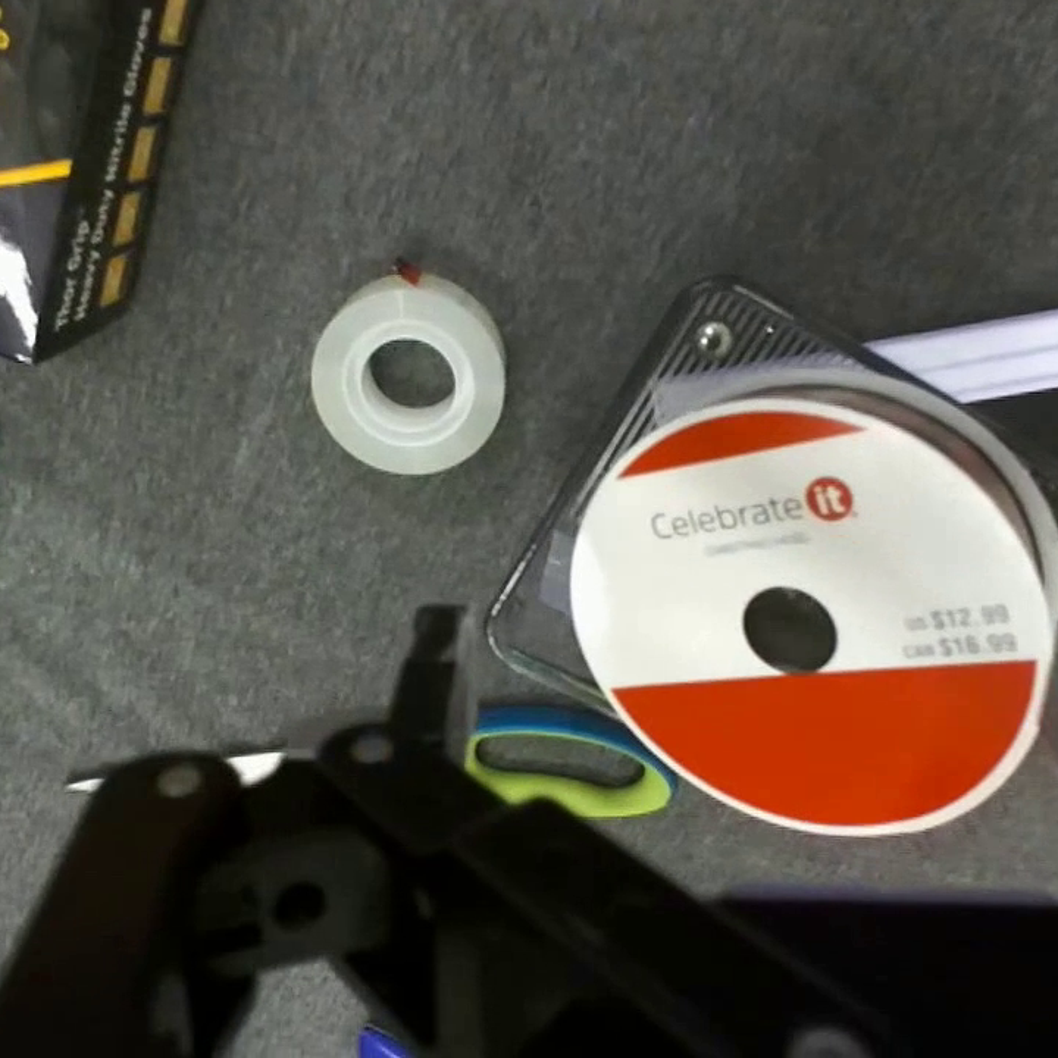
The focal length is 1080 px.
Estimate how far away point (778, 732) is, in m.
0.24
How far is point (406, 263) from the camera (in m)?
0.31
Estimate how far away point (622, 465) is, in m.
0.23
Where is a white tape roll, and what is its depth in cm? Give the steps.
Position in the image: (403, 438)
Edge pixels: (312, 373), (503, 373)
Size in pixels = 503 - 312 = 191 px
Actual size: about 5.4 cm
Depth = focal length * actual size / size in pixels = 1080 * 5.4 / 191 = 30.5 cm
